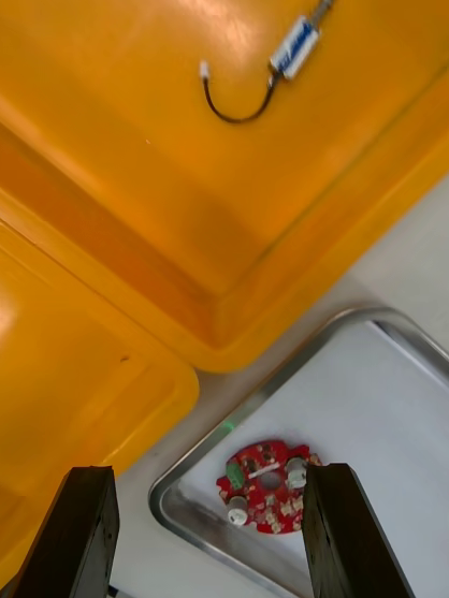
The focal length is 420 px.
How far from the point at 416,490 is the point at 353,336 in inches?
6.52

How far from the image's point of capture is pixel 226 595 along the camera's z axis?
1.443 ft

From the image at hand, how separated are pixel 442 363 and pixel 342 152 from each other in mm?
160

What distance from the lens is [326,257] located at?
22.4cm

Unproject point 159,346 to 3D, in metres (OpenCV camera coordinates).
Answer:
(-0.038, 0.027, 0.246)

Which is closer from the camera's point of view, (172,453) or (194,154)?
(194,154)

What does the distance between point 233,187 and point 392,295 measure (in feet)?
0.458

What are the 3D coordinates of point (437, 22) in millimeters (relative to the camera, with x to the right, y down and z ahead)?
(123, -160, 237)

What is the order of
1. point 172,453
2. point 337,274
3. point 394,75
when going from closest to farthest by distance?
point 337,274 < point 394,75 < point 172,453

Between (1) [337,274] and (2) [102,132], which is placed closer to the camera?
(1) [337,274]

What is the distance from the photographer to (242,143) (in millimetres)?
262

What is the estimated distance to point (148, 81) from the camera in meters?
0.247

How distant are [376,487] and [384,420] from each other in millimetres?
72

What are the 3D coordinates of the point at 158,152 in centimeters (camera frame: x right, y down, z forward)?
(-4.2, -9.3, 26.4)

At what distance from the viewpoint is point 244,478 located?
0.357m

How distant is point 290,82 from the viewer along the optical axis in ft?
0.815

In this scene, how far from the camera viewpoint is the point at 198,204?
278mm

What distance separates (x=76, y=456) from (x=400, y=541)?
0.991 ft

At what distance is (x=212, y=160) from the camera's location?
26.6 cm

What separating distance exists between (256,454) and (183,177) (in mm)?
229

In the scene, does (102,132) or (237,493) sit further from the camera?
(237,493)

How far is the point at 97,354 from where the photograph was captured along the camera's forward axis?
0.322 m

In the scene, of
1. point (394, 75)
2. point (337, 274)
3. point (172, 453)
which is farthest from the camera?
point (172, 453)
